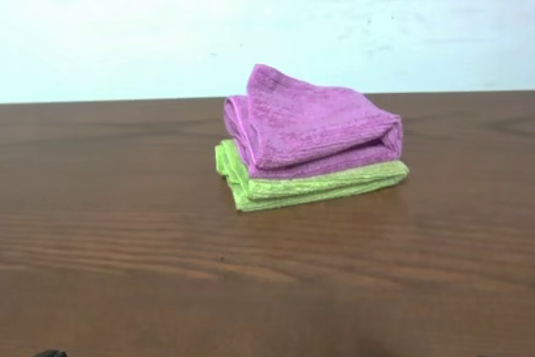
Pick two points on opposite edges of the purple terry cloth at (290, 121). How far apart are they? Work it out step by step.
Physical size ~ 15.9 cm
Opposite edges: (225, 121), (400, 121)
Size in pixels = 400 - 225 = 175 px
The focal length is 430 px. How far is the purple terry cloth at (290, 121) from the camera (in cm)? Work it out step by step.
Depth = focal length * physical size / size in pixels = 430 * 15.9 / 175 = 39.1 cm
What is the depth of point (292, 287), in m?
0.313
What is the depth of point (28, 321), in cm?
30.9
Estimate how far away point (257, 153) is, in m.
0.356
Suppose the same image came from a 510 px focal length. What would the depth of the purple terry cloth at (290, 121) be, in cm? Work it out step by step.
Depth = focal length * physical size / size in pixels = 510 * 15.9 / 175 = 46.3 cm
